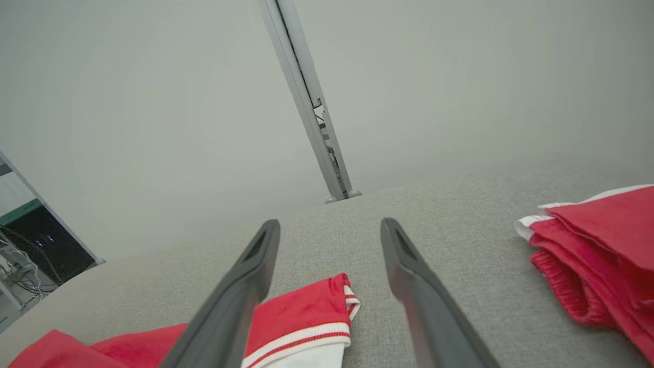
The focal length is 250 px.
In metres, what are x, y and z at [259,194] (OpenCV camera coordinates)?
(-0.198, -0.024, 0.758)

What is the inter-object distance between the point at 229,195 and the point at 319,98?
39.4 cm

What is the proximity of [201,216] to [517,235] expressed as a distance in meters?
0.826

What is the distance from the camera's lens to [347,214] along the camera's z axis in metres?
0.372

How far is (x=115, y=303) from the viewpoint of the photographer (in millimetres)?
362

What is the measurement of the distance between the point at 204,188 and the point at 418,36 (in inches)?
27.16

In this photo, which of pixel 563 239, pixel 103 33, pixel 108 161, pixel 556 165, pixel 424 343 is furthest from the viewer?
pixel 108 161

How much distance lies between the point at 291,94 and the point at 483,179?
0.467 metres

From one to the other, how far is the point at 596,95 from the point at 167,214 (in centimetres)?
120.2

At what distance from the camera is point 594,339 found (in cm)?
14.5

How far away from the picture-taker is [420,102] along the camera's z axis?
593mm

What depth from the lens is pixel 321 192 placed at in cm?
73.6

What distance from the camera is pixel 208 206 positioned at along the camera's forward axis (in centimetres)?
79.6

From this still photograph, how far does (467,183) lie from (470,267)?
16.7cm

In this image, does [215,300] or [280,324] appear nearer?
[215,300]

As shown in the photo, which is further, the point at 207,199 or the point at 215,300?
the point at 207,199

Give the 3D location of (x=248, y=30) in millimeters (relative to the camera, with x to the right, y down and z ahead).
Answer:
(-173, -387, 560)

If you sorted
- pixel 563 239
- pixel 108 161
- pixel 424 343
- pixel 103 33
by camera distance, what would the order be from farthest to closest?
1. pixel 108 161
2. pixel 103 33
3. pixel 563 239
4. pixel 424 343

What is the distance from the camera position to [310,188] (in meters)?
0.732

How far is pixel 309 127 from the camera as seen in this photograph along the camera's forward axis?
0.651 m

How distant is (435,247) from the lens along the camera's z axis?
0.253 meters

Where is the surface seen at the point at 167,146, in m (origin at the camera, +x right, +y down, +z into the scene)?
(-0.448, -0.159, 0.715)

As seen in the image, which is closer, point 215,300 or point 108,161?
point 215,300
